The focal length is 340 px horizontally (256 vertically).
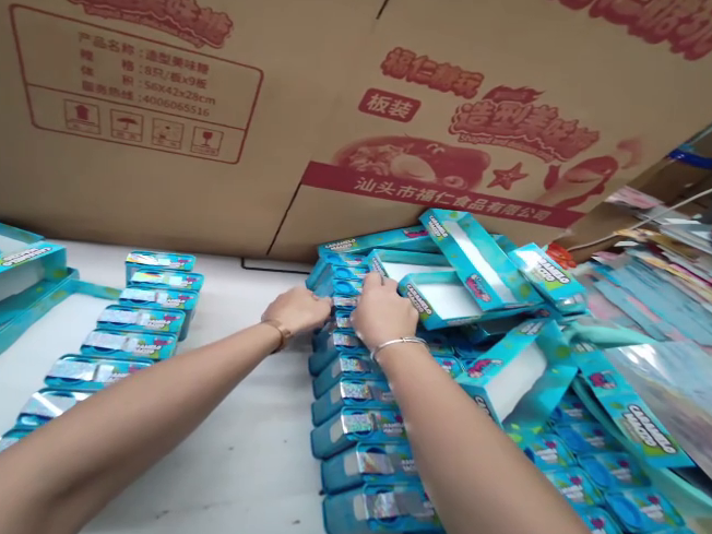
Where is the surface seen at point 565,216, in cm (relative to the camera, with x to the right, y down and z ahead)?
(38.7, -13.0, 68.0)

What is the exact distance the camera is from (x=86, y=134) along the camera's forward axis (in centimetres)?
34.2

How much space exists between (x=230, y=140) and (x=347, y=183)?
0.613ft

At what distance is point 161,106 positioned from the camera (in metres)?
0.329

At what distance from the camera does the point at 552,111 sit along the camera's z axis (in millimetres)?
449

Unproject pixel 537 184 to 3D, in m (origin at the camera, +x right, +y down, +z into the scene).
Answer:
(0.296, -0.181, 0.578)

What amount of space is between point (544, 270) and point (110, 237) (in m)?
0.612

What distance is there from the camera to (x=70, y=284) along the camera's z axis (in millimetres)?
425

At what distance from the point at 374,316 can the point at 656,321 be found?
2.077 feet

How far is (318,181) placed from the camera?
478 millimetres

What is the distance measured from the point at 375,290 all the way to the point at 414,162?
246 mm

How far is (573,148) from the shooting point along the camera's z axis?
0.520 meters

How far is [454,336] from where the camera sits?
533 mm

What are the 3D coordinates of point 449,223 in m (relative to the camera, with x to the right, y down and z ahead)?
(0.162, -0.105, 0.621)

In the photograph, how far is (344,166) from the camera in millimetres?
459

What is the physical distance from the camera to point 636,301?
79.1 centimetres

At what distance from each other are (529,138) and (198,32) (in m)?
0.459

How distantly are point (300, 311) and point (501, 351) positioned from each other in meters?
0.243
